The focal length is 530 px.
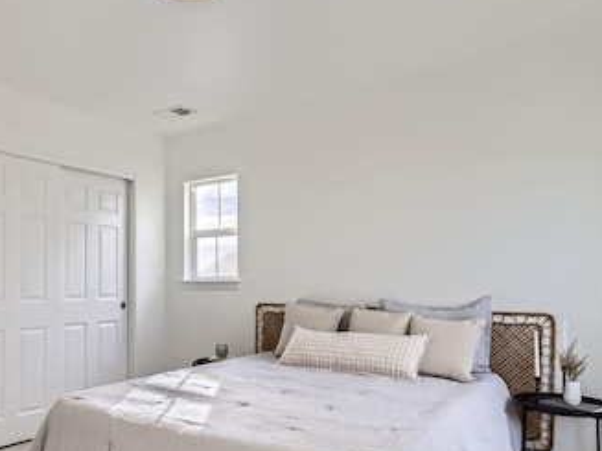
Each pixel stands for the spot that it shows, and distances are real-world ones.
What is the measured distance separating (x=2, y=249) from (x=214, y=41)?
6.82ft

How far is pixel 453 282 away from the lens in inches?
140

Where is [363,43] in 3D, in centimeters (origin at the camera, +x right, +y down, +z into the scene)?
(33, -103, 323)

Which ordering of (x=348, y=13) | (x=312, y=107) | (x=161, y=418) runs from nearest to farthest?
(x=161, y=418)
(x=348, y=13)
(x=312, y=107)

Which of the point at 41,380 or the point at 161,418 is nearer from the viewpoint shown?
the point at 161,418

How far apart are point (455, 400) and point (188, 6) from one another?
226cm

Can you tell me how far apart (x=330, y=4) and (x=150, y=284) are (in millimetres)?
2964

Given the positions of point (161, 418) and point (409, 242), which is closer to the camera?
point (161, 418)

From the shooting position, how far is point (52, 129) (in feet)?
12.8

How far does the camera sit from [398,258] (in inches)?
148

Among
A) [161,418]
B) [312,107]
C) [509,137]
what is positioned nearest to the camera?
[161,418]

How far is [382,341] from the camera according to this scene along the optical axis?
10.1 ft

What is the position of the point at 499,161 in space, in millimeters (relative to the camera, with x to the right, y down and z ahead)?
(1198, -377, 3539)

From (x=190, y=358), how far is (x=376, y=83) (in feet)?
9.12

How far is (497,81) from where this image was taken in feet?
11.8

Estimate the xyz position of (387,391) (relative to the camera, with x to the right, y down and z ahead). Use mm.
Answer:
(406, 810, 2572)

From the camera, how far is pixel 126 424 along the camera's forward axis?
76.8 inches

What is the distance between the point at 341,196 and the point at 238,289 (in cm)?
119

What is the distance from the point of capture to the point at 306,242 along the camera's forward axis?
4.17 metres

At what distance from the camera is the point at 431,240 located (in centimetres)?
367

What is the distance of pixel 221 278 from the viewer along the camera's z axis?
4557 mm

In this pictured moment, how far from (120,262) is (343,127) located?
2.22 metres

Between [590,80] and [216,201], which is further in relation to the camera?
[216,201]
